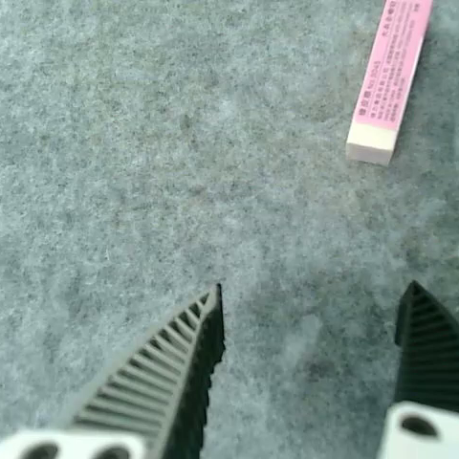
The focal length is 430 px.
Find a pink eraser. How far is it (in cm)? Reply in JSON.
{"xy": [390, 76], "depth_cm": 13.5}
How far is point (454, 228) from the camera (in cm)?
13.7
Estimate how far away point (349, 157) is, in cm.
14.6
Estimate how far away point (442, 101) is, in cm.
14.4
